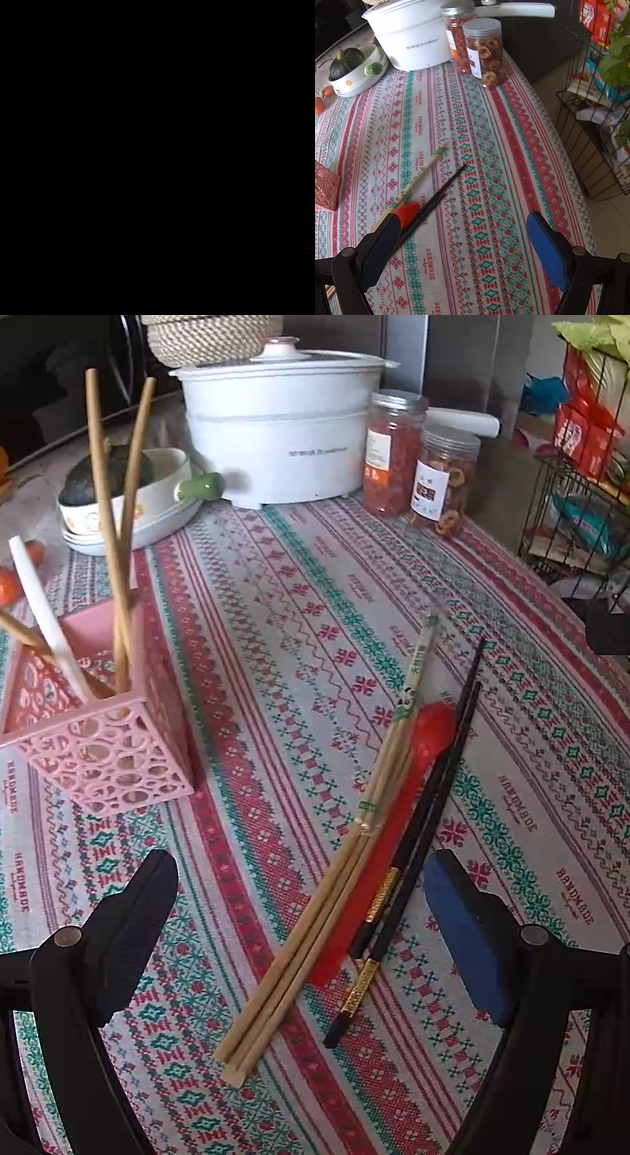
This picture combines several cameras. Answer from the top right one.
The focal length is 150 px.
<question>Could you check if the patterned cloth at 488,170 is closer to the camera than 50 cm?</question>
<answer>yes</answer>
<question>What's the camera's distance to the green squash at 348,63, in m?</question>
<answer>0.300 m</answer>
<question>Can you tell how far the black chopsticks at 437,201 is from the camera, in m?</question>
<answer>0.222 m</answer>
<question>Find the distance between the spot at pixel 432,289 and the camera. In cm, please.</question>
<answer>16.5 cm</answer>
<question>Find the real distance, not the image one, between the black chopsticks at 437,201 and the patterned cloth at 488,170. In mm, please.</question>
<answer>80 mm</answer>
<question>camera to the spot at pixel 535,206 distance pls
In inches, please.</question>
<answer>7.9 in</answer>
